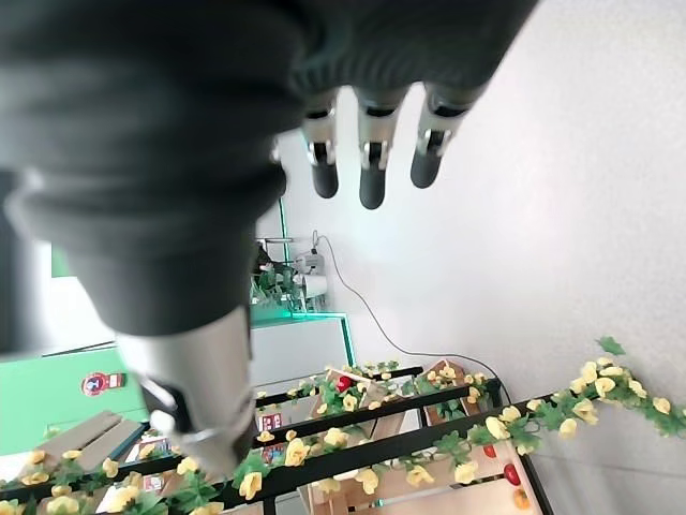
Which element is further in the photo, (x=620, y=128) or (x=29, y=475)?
(x=620, y=128)

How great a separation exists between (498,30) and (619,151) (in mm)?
947

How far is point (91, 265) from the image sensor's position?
0.06 m

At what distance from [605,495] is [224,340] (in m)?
1.11

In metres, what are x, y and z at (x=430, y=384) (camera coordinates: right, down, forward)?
(0.322, 0.345, 1.057)

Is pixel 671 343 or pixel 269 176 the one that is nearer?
pixel 269 176

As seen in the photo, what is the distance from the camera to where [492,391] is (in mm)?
1113

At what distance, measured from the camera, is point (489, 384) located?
1.11 m

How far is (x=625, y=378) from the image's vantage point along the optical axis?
667 millimetres

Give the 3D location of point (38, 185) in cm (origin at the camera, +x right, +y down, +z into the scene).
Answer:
(-4.9, -1.5, 5.7)

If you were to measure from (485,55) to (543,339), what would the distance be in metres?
1.06

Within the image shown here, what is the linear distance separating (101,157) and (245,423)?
0.265 ft

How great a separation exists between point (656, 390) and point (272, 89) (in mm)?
963

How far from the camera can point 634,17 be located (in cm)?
71.4

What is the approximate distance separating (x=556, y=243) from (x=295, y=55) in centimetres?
105.2

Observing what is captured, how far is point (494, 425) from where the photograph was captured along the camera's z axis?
0.56 meters

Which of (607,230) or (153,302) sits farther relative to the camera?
(607,230)

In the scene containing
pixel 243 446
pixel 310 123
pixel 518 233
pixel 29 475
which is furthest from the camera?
pixel 518 233

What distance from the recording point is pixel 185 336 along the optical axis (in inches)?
3.01

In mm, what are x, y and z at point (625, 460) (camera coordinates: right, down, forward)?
(664, 416, 746)

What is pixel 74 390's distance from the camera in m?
1.45

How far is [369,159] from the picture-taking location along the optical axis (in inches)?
6.61

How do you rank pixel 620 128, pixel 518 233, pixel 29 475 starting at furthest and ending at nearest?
1. pixel 518 233
2. pixel 620 128
3. pixel 29 475
